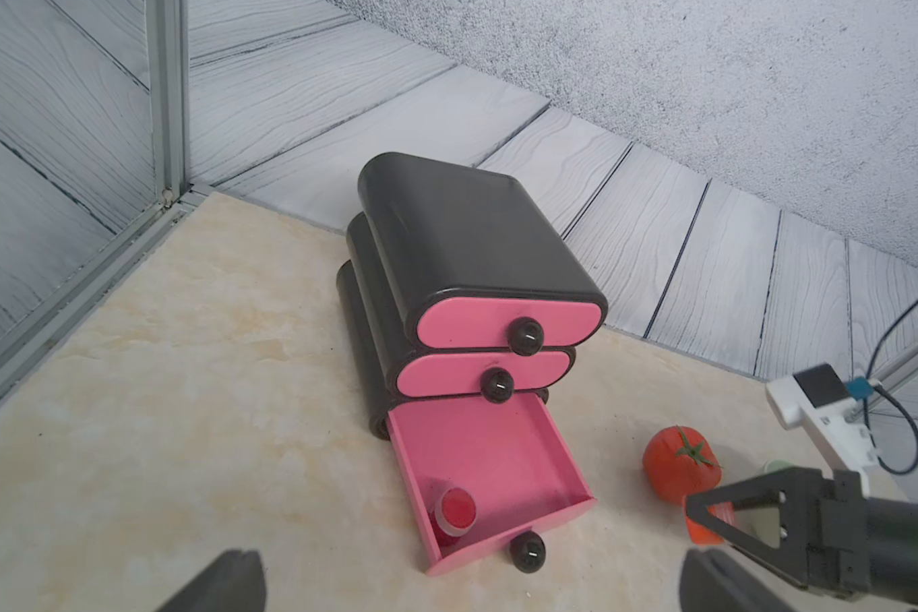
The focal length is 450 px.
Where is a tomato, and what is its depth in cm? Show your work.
Location: (679, 462)
Edge pixels: (648, 478), (709, 447)
Span in the image = √((709 − 648)² + (478 − 447)²) = 68 px
True span ≈ 7.2 cm
Distance = focal length × true span / span in the image = 450 × 7.2 / 68 = 47.6 cm
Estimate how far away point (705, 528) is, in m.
0.323
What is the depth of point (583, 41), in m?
0.519
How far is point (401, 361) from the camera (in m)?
0.345
